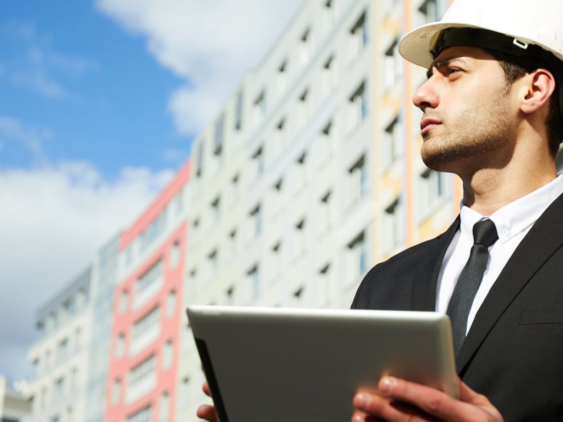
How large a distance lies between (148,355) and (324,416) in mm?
53834

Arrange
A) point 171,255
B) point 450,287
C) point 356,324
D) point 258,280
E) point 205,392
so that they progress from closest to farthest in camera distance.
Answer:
point 356,324, point 205,392, point 450,287, point 258,280, point 171,255

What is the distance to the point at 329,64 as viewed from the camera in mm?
40406

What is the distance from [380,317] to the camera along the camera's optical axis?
1.76 metres

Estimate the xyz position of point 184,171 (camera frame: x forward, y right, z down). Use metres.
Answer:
(56.64, -5.51, -2.23)

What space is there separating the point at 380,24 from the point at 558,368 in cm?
3418

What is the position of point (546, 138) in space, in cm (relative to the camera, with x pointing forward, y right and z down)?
(324, 89, -25)

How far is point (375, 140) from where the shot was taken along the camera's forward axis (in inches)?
1335

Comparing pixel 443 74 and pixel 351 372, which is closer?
pixel 351 372

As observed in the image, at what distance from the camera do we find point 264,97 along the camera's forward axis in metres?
47.8

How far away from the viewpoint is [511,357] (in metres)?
2.36

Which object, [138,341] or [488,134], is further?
[138,341]

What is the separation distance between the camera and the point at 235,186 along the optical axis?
48839 mm

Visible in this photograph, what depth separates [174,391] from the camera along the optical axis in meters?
49.7

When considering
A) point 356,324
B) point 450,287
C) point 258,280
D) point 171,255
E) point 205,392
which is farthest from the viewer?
point 171,255

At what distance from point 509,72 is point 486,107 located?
0.49ft

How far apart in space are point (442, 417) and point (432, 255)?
4.50ft

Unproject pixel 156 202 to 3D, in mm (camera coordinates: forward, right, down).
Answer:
(60046, -7545, -508)

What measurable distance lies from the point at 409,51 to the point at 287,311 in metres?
2.27

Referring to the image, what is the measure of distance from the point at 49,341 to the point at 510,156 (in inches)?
2920

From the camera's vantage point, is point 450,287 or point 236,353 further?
point 450,287

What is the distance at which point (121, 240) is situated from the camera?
6493cm

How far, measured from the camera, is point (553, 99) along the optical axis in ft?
10.7
